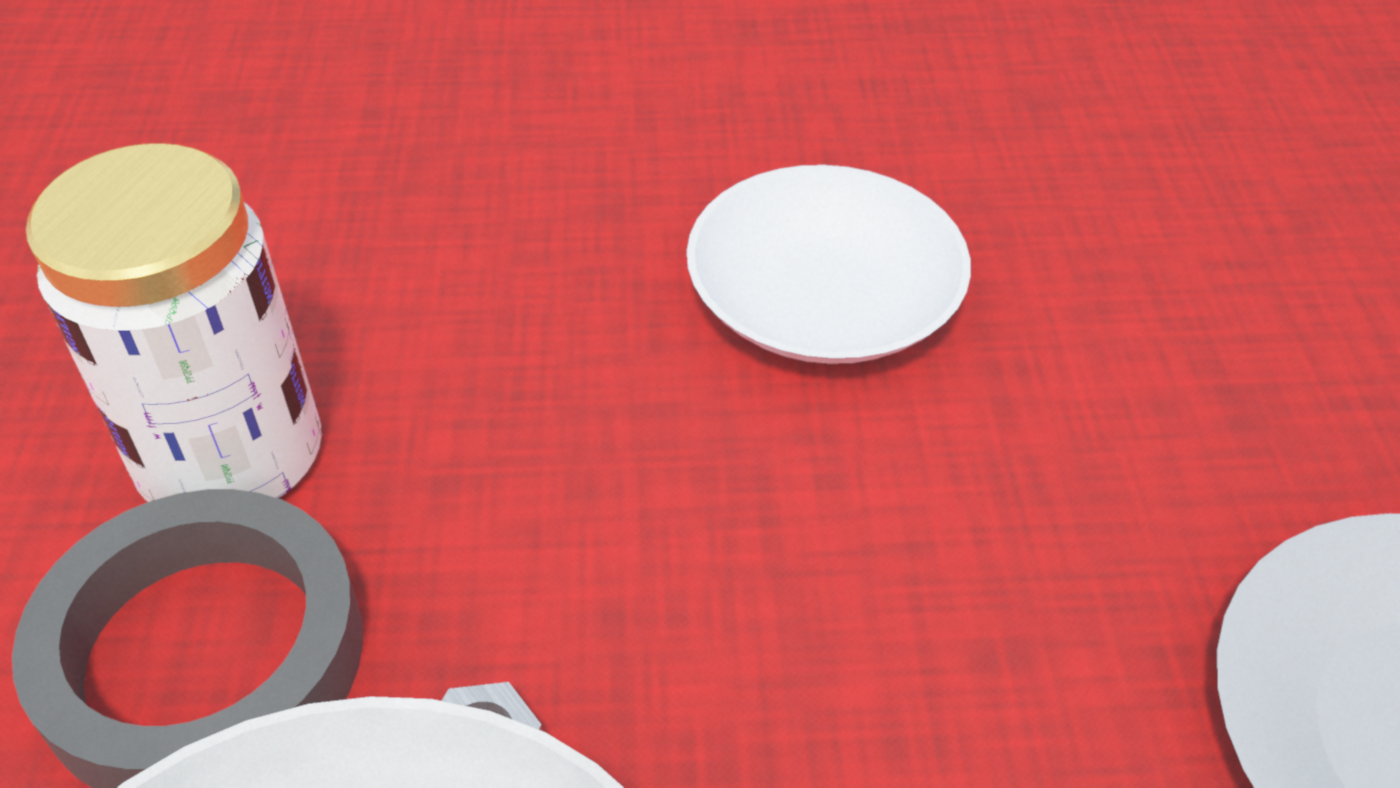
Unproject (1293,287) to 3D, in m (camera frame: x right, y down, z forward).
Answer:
(0.250, -0.045, 0.576)

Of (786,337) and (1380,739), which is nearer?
(1380,739)

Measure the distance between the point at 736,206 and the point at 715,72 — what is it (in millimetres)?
126

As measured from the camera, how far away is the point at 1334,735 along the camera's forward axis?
0.43 metres

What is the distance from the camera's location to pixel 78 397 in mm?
529

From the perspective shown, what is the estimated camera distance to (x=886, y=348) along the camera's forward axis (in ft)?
1.69

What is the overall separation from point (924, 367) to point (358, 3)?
1.214 ft

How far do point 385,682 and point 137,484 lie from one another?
120mm

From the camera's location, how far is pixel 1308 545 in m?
0.47

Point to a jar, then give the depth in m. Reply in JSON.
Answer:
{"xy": [176, 321], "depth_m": 0.415}

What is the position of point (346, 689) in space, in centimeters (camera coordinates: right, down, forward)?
(-11.4, 9.5, 44.2)

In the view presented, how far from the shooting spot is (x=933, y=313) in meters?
0.54

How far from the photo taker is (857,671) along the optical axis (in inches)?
17.79

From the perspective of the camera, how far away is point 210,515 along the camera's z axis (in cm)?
46.2

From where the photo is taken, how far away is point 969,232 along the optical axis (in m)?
0.60

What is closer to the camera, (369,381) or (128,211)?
(128,211)

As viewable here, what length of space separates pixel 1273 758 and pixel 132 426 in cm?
37.6

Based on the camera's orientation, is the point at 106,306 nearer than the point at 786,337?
Yes
